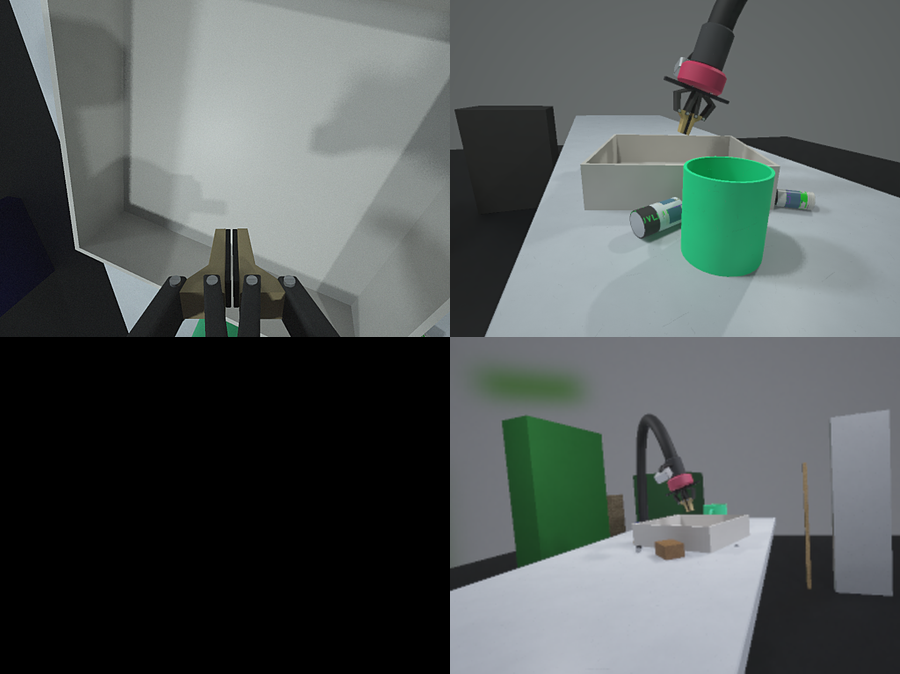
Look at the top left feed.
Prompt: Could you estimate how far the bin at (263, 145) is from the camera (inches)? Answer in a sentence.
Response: Seen from the camera, the bin at (263, 145) lies at a depth of 7.9 in.

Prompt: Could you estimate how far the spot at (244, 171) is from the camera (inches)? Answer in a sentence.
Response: Seen from the camera, the spot at (244, 171) lies at a depth of 8.5 in.

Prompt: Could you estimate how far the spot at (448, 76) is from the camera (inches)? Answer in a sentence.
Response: Seen from the camera, the spot at (448, 76) lies at a depth of 5.8 in.

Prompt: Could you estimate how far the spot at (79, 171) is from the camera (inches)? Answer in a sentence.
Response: Seen from the camera, the spot at (79, 171) lies at a depth of 8.0 in.

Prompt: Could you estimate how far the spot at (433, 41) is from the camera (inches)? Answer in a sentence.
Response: Seen from the camera, the spot at (433, 41) lies at a depth of 5.6 in.

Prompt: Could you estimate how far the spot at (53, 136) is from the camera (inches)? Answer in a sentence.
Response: Seen from the camera, the spot at (53, 136) lies at a depth of 58.2 in.

